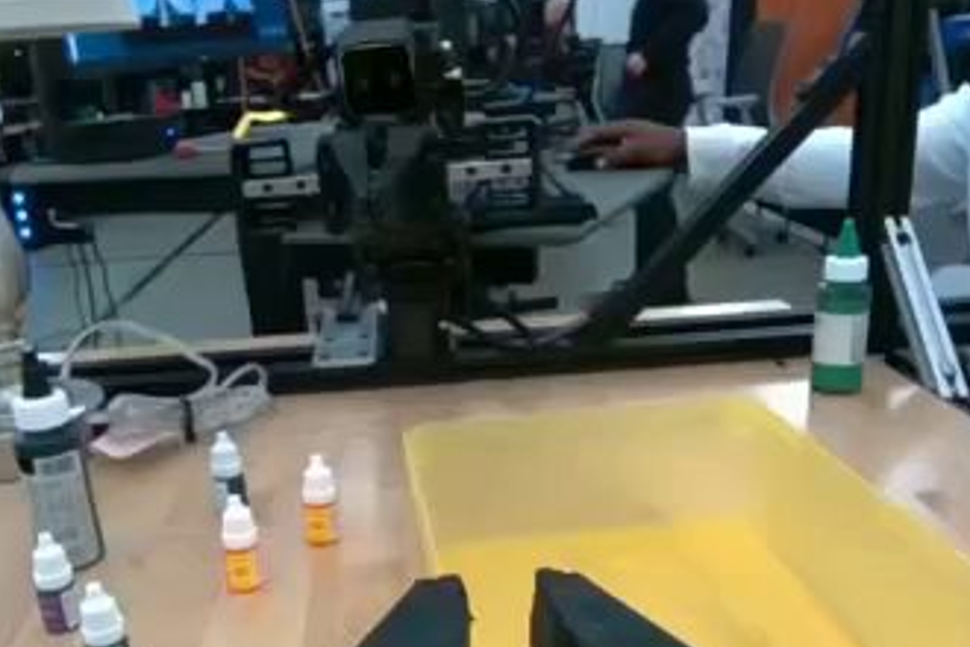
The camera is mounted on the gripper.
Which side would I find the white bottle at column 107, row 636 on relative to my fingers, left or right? left
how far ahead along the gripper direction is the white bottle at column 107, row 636 25 cm
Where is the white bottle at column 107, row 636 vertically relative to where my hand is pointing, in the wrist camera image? down: 16 cm
